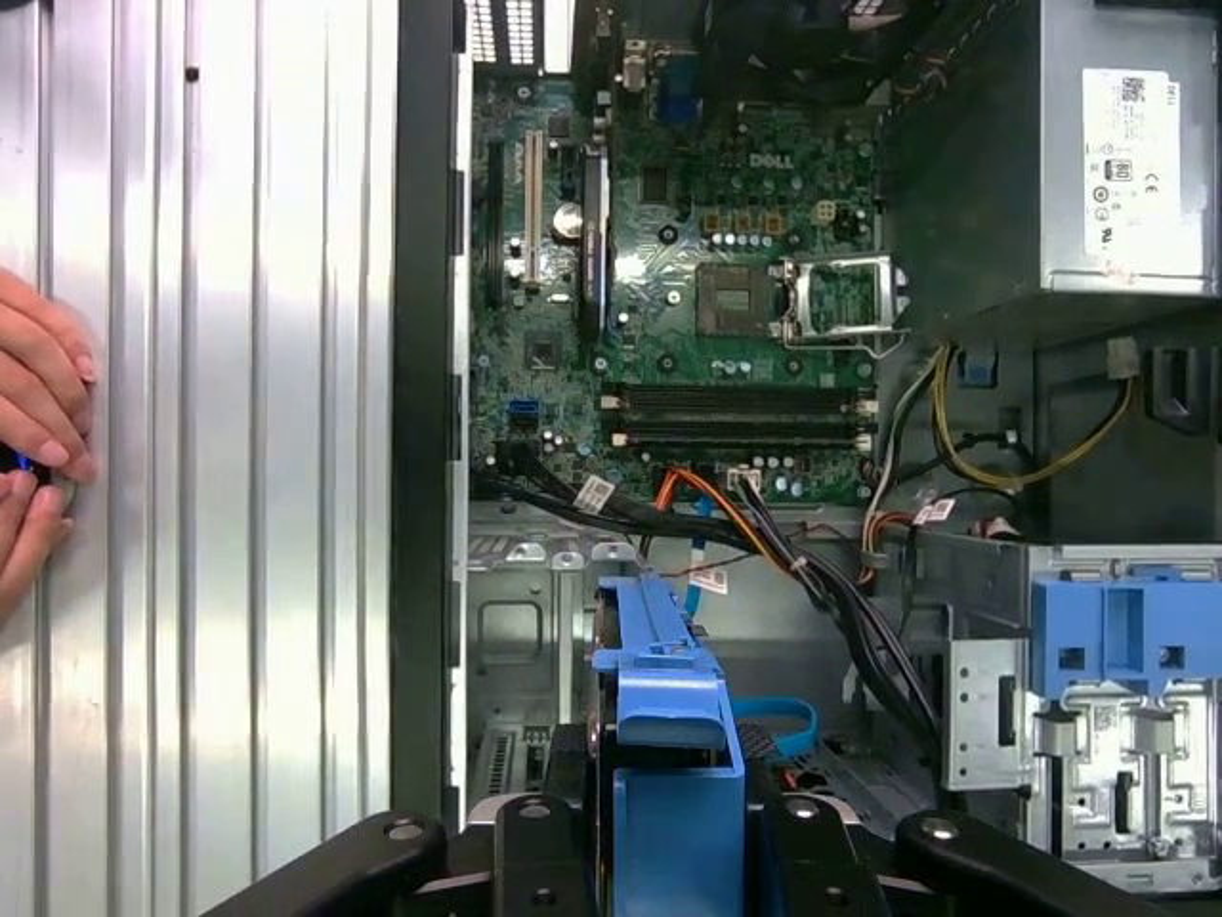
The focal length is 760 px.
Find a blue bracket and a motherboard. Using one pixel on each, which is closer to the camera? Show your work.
Blue bracket: at (1142, 631), depth ≈ 29.9 cm
Motherboard: at (638, 228), depth ≈ 44.3 cm
Comparison: 29.9 < 44.3
Answer: blue bracket
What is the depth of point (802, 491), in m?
0.449
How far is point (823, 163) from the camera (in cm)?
45.1
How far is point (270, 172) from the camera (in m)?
0.443
